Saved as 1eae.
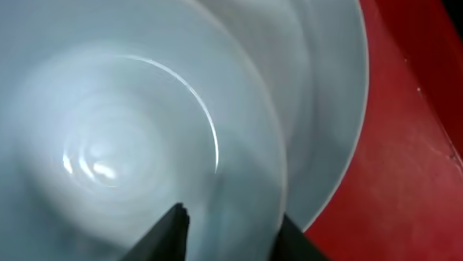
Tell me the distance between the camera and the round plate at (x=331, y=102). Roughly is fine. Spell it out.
Twelve centimetres
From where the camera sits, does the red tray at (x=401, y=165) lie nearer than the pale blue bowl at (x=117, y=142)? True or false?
False
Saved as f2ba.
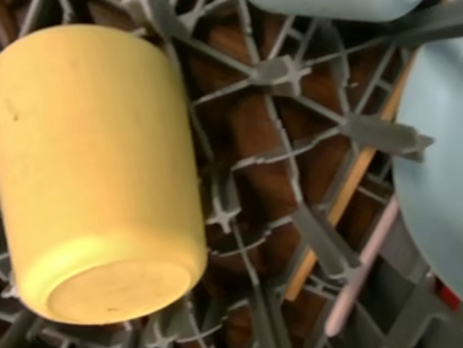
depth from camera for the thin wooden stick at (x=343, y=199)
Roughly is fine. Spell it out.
Twenty-two centimetres
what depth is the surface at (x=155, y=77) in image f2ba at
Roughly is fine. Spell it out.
Sixteen centimetres
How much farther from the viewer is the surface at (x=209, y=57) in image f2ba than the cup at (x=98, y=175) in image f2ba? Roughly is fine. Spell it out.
Nine centimetres
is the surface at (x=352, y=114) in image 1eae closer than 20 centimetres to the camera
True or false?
True
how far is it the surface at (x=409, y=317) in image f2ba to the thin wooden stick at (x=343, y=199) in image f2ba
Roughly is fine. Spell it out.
Six centimetres
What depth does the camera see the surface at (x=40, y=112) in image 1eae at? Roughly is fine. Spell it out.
Eleven centimetres
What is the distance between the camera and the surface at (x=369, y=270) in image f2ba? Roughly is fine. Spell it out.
Twenty-four centimetres
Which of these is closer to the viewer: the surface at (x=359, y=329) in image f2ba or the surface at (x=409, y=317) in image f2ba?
The surface at (x=409, y=317) in image f2ba
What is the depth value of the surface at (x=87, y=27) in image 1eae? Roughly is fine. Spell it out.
Eleven centimetres
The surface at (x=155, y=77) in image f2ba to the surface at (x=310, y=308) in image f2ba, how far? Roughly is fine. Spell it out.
Seventeen centimetres
